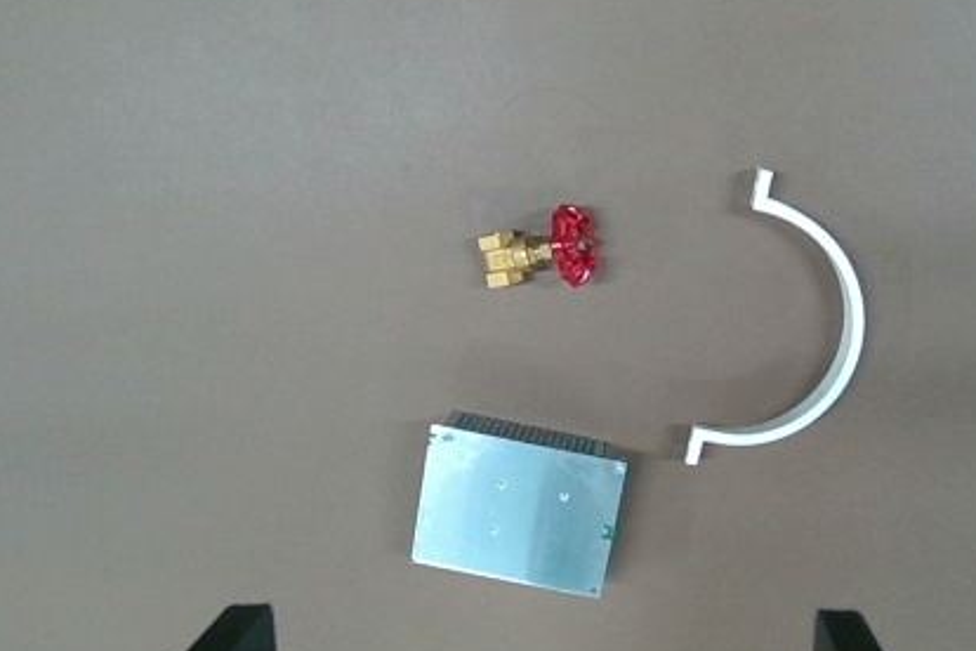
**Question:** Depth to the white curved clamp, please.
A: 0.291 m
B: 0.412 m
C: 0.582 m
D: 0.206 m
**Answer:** C: 0.582 m

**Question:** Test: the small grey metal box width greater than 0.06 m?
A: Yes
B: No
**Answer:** A: Yes

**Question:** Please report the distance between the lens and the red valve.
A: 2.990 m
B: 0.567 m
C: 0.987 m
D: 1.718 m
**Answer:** B: 0.567 m

